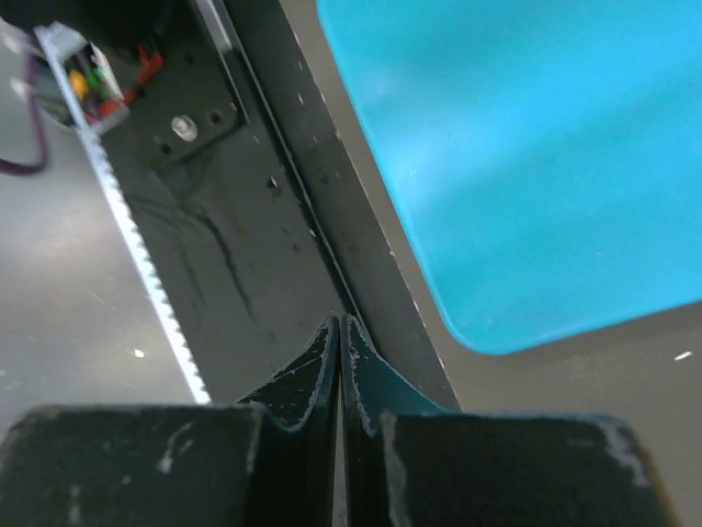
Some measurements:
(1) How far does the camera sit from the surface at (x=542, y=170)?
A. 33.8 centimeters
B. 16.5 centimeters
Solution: B
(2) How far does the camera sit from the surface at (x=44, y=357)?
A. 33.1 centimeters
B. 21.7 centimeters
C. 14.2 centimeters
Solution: A
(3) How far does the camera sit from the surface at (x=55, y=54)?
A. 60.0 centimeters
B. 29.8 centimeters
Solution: B
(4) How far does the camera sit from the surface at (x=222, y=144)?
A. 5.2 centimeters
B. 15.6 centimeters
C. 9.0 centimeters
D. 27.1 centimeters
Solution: D
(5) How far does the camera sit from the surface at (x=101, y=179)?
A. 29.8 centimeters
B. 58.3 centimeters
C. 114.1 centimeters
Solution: A
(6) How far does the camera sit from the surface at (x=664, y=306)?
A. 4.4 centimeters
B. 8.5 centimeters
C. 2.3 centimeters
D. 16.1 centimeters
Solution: D
